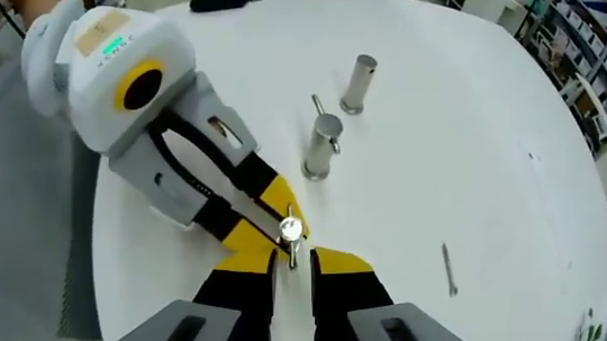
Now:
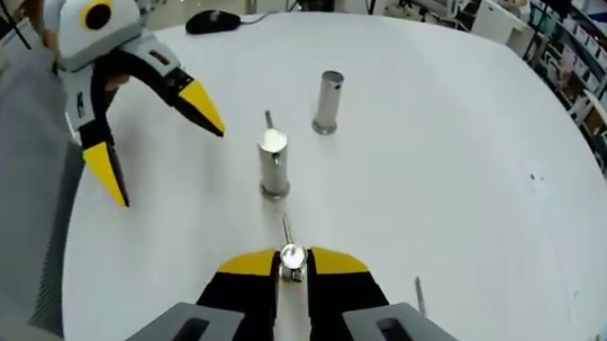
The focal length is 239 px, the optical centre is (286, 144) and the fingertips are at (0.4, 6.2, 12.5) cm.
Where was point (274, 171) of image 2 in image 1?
[325, 154]
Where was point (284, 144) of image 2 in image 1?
[340, 130]
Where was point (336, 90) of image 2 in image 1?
[370, 74]
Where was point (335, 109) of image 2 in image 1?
[364, 91]
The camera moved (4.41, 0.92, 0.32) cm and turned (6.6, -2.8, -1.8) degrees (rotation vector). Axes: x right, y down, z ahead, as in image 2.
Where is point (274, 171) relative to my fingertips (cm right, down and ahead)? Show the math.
In image 1: (325, 154)
Lens distortion: small
With the camera's turn undone = (325, 154) rotated by (-6.6, 2.8, 1.8) degrees = (337, 184)
Parallax in x = 337 − 274 = 63 px
Pixels from centre = 337 − 286 = 51 px
Depth = (focal length × move right − pixels from centre × move ahead) ÷ parallax = (239 × 4.41 − 51 × 0.32) ÷ 63 = (1053.99 − 16.32) ÷ 63 = 1037.67 ÷ 63 = 16.5 cm
Right of the camera = (x − centre x) × depth ÷ focal length = (274 − 286) × 16.5 ÷ 239 = -0.8 cm
Down from the camera = (y − centre y) × depth ÷ focal length = (171 − 144) × 16.5 ÷ 239 = 1.9 cm
From the fingertips = (right, down, depth) − fingertips = (-0.8, 1.9, 16.5) − (0.4, 6.2, 12.5) = (-1.2, -4.3, 4.0) cm
Between the fingers? no
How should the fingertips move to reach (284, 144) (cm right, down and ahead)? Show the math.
In image 1: (340, 130)
Lens distortion: small
With the camera's turn undone = (340, 130) rotated by (-6.6, 2.8, 1.8) degrees = (352, 159)
Parallax in x = 352 − 284 = 68 px
Pixels from centre = 352 − 286 = 66 px
Depth = (focal length × move right − pixels from centre × move ahead) ÷ parallax = (239 × 4.41 − 66 × 0.32) ÷ 68 = (1053.99 − 21.12) ÷ 68 = 1032.87 ÷ 68 = 15.2 cm
Right of the camera = (x − centre x) × depth ÷ focal length = (284 − 286) × 15.2 ÷ 239 = -0.1 cm
Down from the camera = (y − centre y) × depth ÷ focal length = (144 − 144) × 15.2 ÷ 239 = 0.0 cm
From the fingertips = (right, down, depth) − fingertips = (-0.1, 0.0, 15.2) − (0.4, 6.2, 12.5) = (-0.5, -6.2, 2.7) cm
Between the fingers? no
